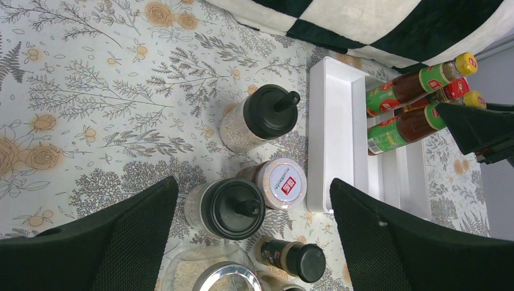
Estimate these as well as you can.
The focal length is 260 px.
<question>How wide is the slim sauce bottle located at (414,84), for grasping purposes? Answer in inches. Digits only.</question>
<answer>1.6</answer>
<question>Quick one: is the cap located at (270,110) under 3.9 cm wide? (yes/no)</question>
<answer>No.</answer>
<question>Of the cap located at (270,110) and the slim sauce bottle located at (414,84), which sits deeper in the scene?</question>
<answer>slim sauce bottle</answer>
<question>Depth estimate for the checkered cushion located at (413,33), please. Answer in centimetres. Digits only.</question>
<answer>43.6</answer>
